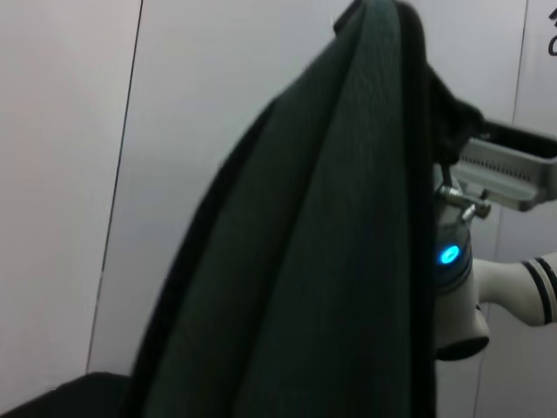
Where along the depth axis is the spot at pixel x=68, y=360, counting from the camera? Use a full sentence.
The picture puts the spot at pixel x=68, y=360 at a depth of 741mm.
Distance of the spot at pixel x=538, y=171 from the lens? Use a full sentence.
The camera sees the spot at pixel x=538, y=171 at a depth of 302mm.
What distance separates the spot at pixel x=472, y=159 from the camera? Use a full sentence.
The spot at pixel x=472, y=159 appears at a camera distance of 325mm.
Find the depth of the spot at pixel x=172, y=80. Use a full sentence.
The picture puts the spot at pixel x=172, y=80 at a depth of 777mm.
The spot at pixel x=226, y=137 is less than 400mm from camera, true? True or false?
False.
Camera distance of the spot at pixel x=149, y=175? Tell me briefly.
The spot at pixel x=149, y=175 sits 779mm from the camera.
